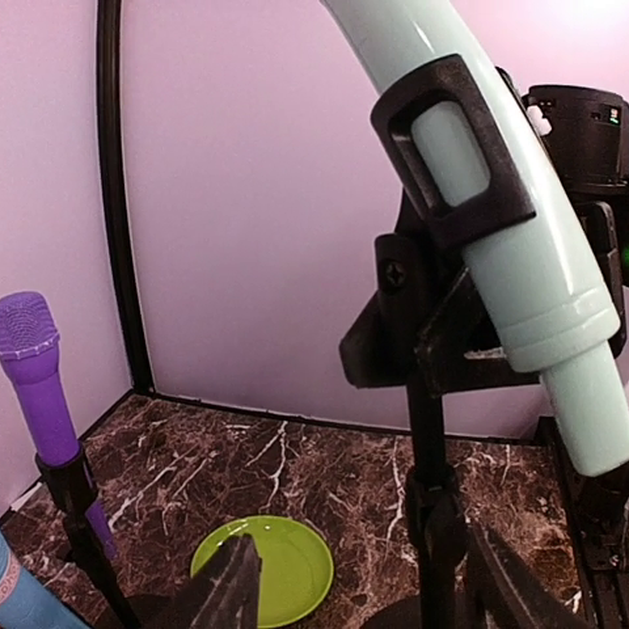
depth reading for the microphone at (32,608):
0.142 metres
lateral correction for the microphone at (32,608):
Left
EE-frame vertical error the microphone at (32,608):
Down by 0.096 metres
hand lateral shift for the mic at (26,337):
Left by 0.206 metres
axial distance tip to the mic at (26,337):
0.142 metres
